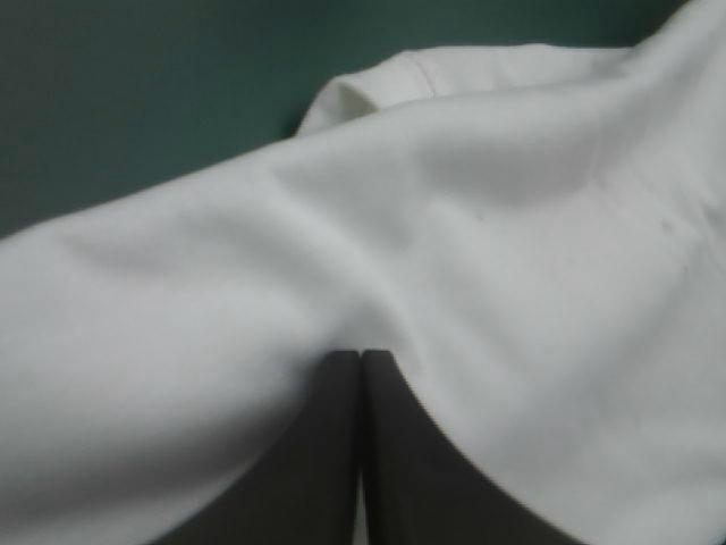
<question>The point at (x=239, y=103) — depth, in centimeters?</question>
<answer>13.7cm</answer>
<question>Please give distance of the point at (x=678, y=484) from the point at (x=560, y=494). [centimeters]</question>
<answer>4.6cm</answer>
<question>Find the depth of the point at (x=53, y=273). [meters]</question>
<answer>0.099m</answer>
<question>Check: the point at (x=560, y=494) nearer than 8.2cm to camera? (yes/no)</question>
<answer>no</answer>
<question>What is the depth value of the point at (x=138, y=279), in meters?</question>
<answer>0.105m</answer>
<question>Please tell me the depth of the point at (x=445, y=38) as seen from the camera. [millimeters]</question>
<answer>174mm</answer>
